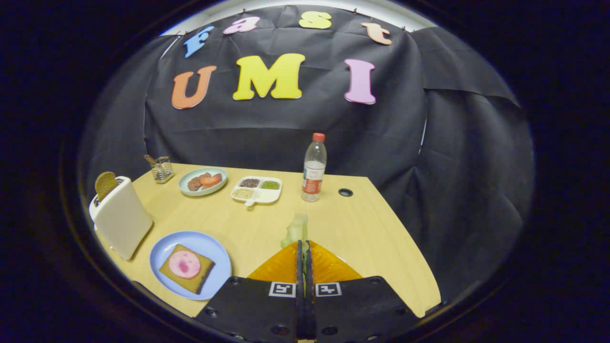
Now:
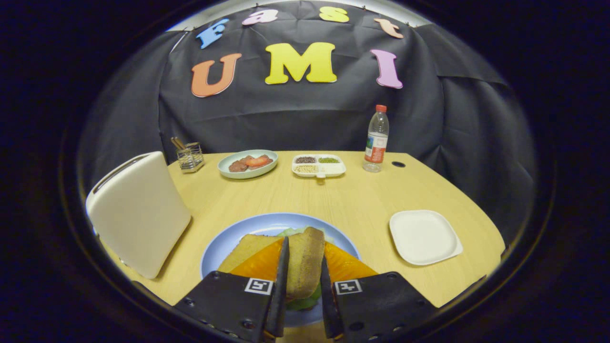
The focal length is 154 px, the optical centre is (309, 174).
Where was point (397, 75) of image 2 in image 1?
[371, 89]
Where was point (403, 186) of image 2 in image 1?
[331, 220]
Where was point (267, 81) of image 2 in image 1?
[234, 96]
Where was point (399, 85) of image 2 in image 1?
[371, 101]
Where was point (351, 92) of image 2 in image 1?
[315, 109]
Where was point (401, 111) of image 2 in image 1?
[372, 129]
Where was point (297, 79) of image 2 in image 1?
[262, 95]
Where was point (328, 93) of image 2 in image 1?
[291, 110]
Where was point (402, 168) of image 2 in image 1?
[346, 198]
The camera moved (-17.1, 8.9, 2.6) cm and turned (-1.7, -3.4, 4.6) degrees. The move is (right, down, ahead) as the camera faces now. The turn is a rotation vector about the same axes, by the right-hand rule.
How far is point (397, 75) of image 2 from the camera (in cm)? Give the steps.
Same point in image 1: (371, 89)
Lens distortion: too large to triangulate
Depth by eye ≈ 56.8 cm
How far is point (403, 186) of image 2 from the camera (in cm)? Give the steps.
Same point in image 1: (331, 220)
Lens distortion: too large to triangulate
Depth by eye ≈ 38.1 cm
